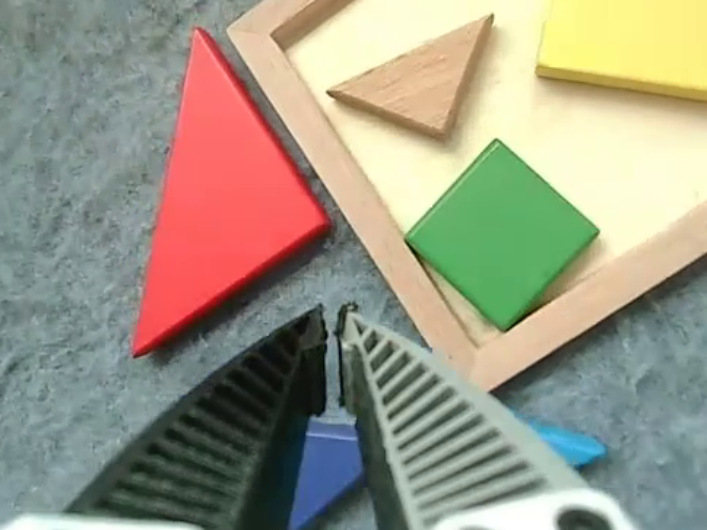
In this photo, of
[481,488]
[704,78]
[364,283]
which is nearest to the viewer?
[481,488]

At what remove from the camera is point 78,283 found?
203 mm

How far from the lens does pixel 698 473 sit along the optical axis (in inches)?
6.57

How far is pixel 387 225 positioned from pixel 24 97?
125 millimetres

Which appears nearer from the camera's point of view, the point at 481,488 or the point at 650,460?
the point at 481,488

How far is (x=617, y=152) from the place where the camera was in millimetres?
169

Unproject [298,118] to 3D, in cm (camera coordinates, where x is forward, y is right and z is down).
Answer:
(18.1, -1.5, -4.0)

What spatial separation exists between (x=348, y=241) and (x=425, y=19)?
6.5 centimetres

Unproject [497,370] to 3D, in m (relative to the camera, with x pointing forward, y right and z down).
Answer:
(0.169, 0.037, 0.027)

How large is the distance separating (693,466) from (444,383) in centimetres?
10.0

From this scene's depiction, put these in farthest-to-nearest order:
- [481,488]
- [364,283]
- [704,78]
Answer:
[364,283] → [704,78] → [481,488]

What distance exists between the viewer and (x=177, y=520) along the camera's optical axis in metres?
0.080

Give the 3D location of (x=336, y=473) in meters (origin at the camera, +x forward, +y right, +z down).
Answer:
(0.177, -0.004, 0.055)

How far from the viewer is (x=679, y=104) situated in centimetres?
16.5

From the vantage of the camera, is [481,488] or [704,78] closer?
[481,488]

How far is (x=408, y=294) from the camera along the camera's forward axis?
0.570ft

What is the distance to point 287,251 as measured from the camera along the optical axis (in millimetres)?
182

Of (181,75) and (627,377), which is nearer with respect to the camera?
(627,377)

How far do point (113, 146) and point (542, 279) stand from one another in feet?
0.432

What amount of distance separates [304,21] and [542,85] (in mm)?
68

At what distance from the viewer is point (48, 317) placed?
8.09 inches

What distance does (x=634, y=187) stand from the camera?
6.61 inches

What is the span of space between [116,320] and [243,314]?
0.133ft
